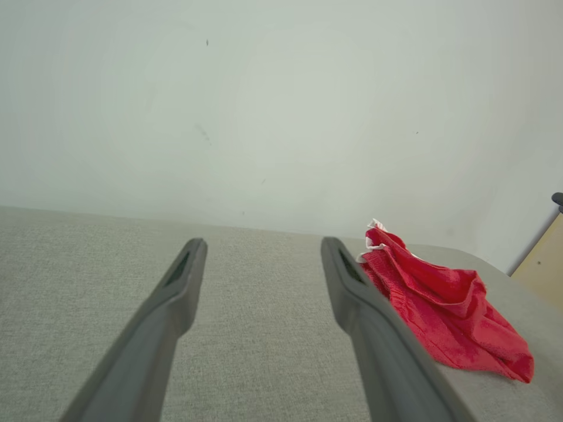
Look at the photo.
Q: How far is the spot at pixel [257, 299] to the garment near [444, 311]?
A: roughly 18.7 cm
